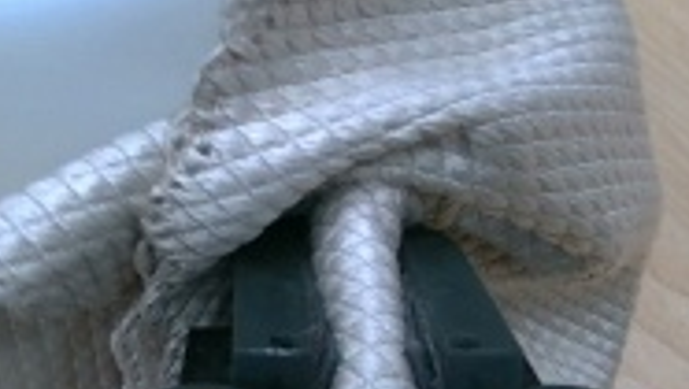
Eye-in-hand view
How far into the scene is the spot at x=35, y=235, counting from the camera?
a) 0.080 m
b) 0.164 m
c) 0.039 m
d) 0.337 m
a
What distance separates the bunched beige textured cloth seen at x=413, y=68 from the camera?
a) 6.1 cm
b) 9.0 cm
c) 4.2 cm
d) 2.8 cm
b
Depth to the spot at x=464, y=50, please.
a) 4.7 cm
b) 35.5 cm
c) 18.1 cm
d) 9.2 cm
d
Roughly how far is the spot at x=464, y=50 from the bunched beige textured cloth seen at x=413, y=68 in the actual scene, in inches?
0.3 in
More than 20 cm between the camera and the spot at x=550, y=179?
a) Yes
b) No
b
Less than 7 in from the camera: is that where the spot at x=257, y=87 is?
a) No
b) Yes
b
